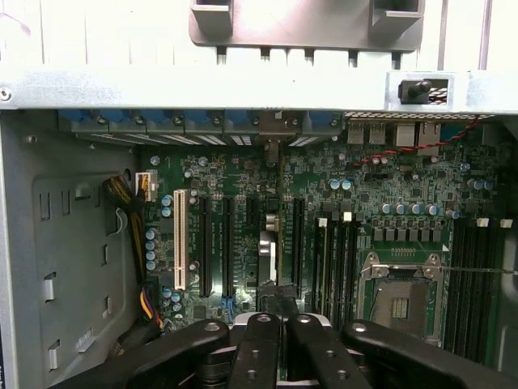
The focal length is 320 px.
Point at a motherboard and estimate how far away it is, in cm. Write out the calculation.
Position in the image: (344, 228)
Endpoints: (145, 219), (494, 245)
Span in pixels = √((494 − 145)² + (245 − 219)²) = 350 px
Real span ≈ 31.2 cm
Depth = focal length × real span ÷ span in pixels = 320 × 31.2 ÷ 350 = 28.5 cm
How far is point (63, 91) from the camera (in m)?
0.12
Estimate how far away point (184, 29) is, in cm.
28.3
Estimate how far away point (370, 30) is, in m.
0.28
